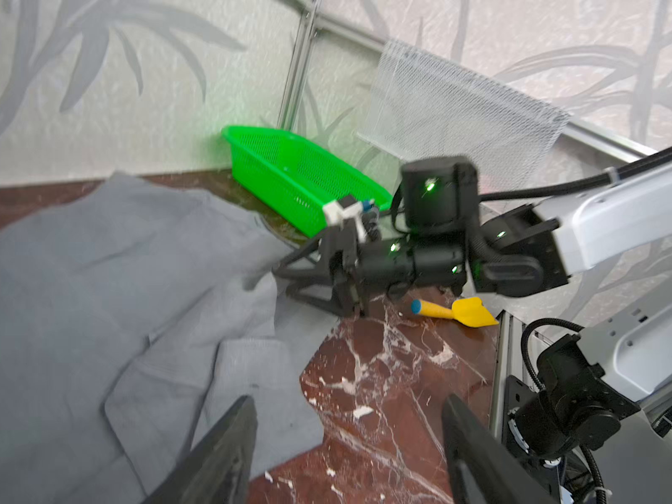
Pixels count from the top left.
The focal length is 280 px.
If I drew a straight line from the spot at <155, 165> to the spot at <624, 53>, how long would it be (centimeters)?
88.0 centimetres

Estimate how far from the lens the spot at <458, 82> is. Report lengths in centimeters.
55.4 centimetres

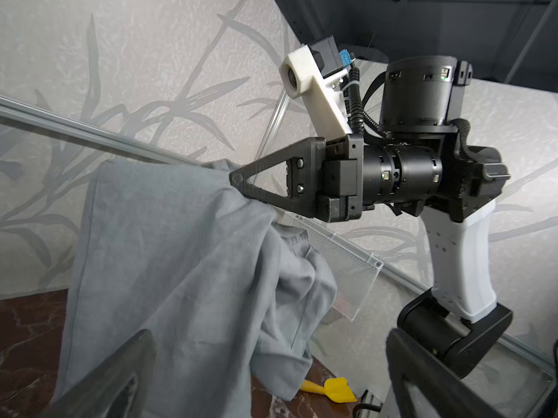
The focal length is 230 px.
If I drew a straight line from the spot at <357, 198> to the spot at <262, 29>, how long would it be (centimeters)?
79.8 centimetres

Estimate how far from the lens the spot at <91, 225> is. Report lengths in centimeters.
16.1 centimetres

